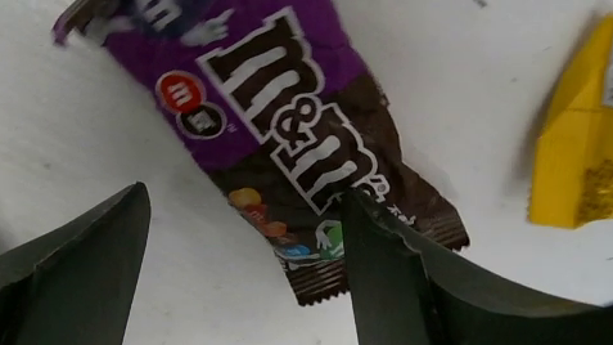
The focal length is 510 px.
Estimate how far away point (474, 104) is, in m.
0.15
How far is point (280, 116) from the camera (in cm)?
12.3
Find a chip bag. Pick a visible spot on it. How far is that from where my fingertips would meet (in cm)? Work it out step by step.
Where the fingertips would meet: at (243, 197), depth ≈ 14.9 cm
Chip bag: at (605, 152), depth ≈ 13.9 cm
Ahead = object depth - fingertip depth = 13.9 - 14.9 = -1.0 cm
Right of the fingertips ≈ 10.2 cm
Down from the fingertips ≈ -1.3 cm
Straight-line distance = √(ahead² + right² + down²) = √((-1.0)² + 10.2² + (-1.3)²) = 10.3 cm
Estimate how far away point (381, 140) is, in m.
0.14
